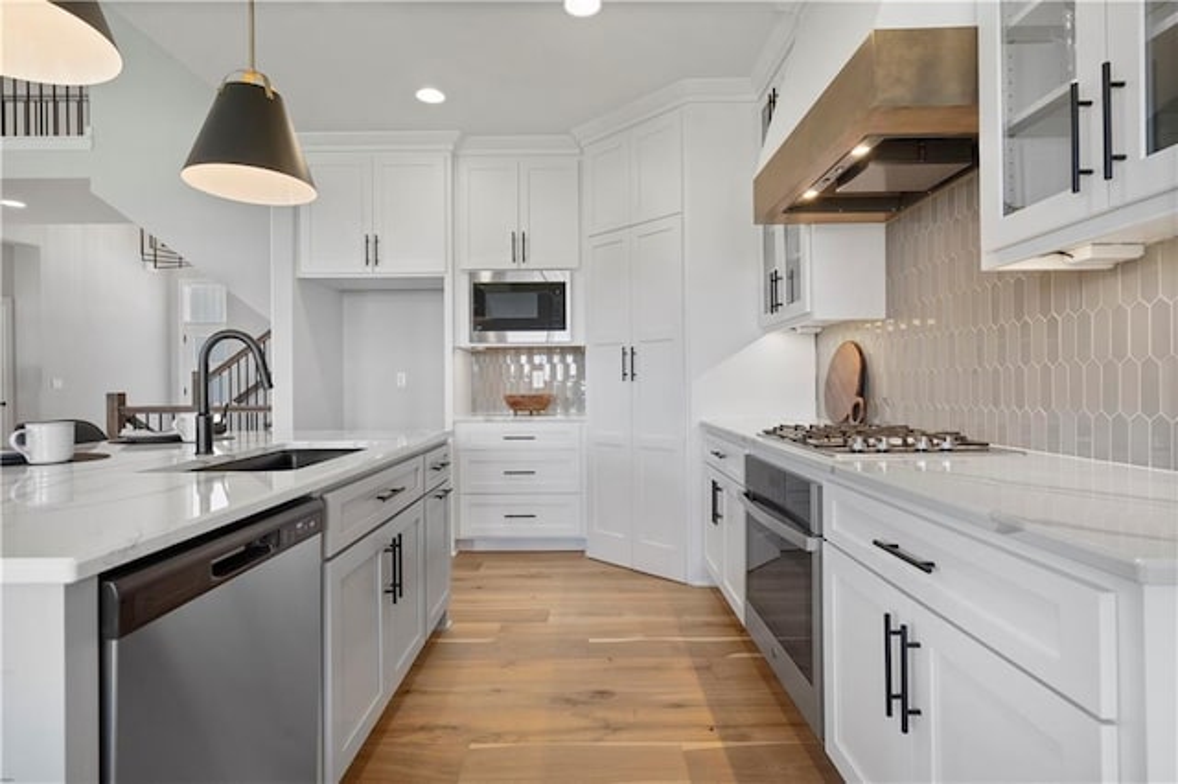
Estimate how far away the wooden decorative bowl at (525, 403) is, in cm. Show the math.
Edges: (503, 399), (553, 399)
Actual size ≈ 35.0 cm
Size in the image = 553 − 503 = 50 px
Focal length ≈ 620 px
Depth = focal length × actual size / size in the image = 620 × 35.0 / 50 = 434.0 cm
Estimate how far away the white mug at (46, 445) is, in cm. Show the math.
Edges: (9, 445), (76, 440)
Actual size ≈ 16.8 cm
Size in the image = √((76 − 9)² + (445 − 440)²) = 67 px
Depth = focal length × actual size / size in the image = 620 × 16.8 / 67 = 155.5 cm
